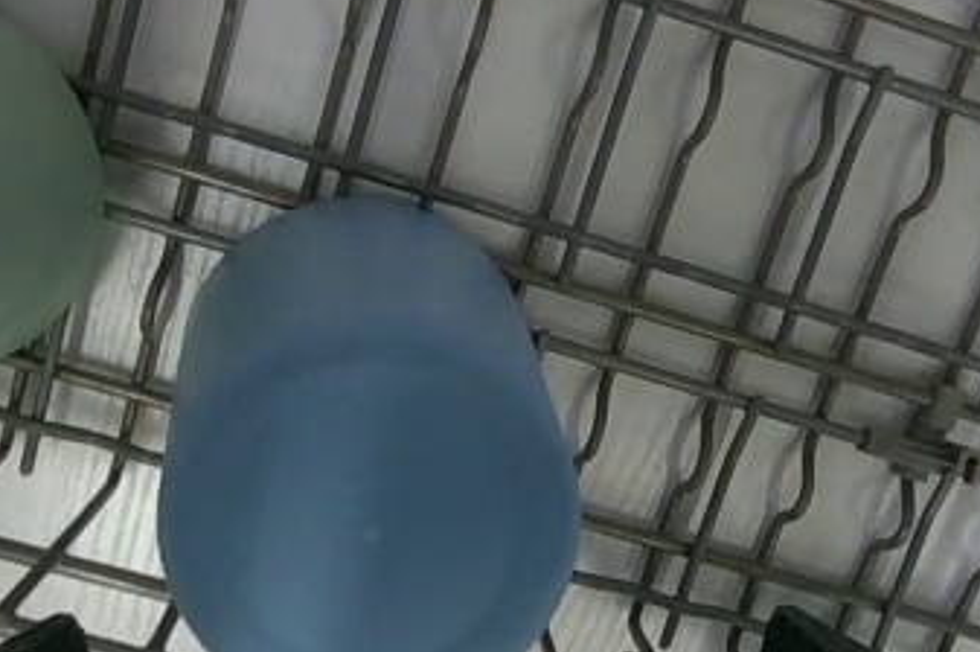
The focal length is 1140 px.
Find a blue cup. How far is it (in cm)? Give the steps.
Position in the image: (367, 502)
Edge pixels: (167, 459), (571, 459)
Apparent size = 571 - 167 = 404 px
Physical size ≈ 5.6 cm
Depth = focal length * physical size / apparent size = 1140 * 5.6 / 404 = 15.8 cm
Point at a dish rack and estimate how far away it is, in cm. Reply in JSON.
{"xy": [763, 356], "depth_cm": 29.5}
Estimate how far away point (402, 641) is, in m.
0.166
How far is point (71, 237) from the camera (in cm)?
25.3
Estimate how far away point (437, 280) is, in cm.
19.2
